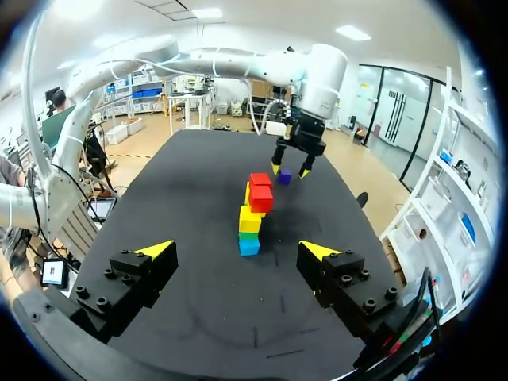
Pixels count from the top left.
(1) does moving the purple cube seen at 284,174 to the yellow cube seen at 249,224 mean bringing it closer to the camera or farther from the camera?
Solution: closer
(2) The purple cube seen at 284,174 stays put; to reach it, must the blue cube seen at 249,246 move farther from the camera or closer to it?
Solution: farther
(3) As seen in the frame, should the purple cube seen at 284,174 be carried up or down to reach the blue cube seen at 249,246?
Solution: down
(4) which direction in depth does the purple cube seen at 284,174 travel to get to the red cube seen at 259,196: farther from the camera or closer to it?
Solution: closer
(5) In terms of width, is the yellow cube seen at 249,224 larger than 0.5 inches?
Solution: yes
